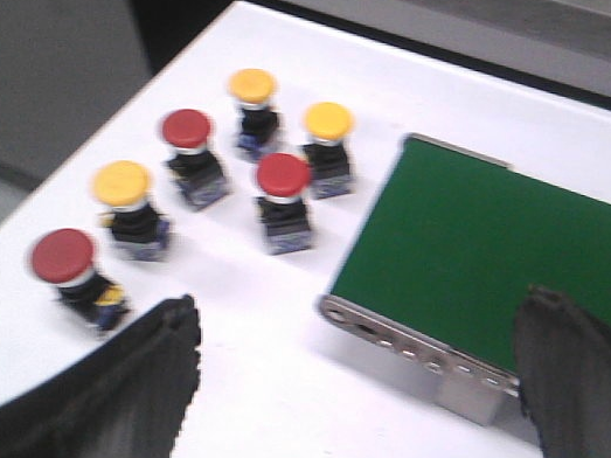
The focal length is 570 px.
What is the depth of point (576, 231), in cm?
37.6
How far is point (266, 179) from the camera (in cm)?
38.2
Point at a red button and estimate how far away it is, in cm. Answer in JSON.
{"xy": [61, 257], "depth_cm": 33.6}
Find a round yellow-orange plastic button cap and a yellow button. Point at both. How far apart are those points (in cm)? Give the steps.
Round yellow-orange plastic button cap: at (328, 120), depth ≈ 42.2 cm
Yellow button: at (120, 184), depth ≈ 37.4 cm
Difference in the image plane ≈ 14.1 cm
Depth difference = 42.2 − 37.4 = 4.8 cm
Straight-line distance = √(difference in the image plane² + depth difference²) = √(14.1² + 4.8²) = 14.9 cm
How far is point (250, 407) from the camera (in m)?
0.361
